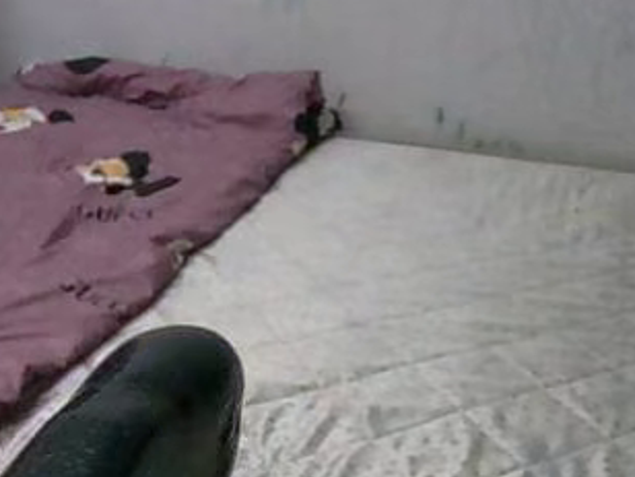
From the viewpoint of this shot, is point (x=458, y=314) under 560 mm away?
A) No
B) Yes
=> A)
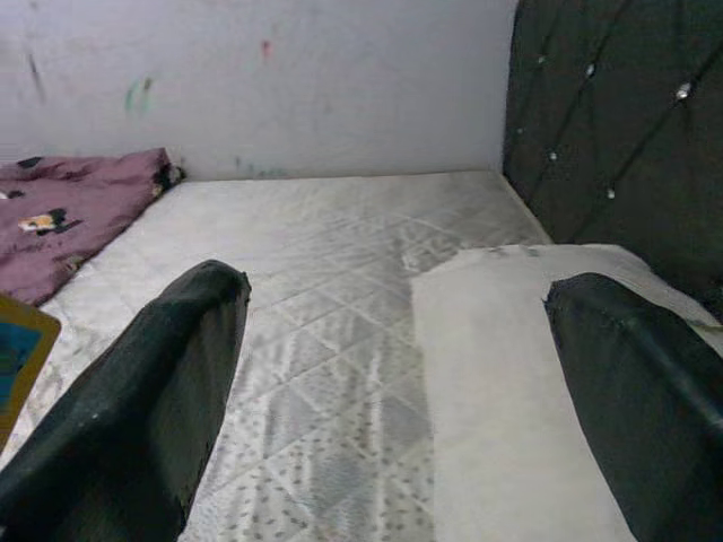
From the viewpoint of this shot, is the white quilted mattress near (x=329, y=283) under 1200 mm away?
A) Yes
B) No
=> A)
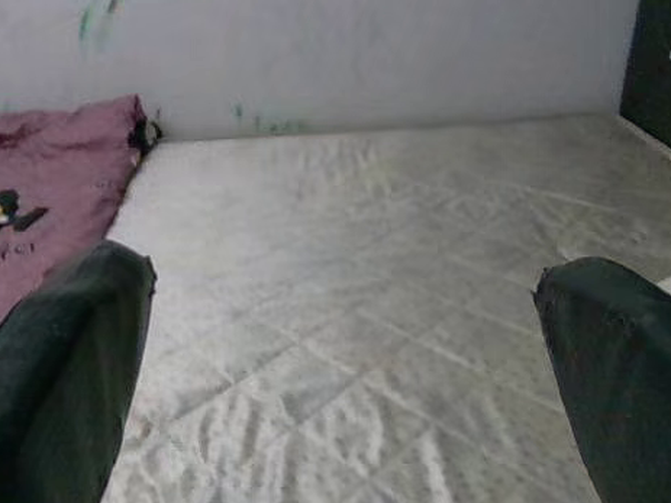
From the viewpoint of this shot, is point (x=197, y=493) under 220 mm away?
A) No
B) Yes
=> A)
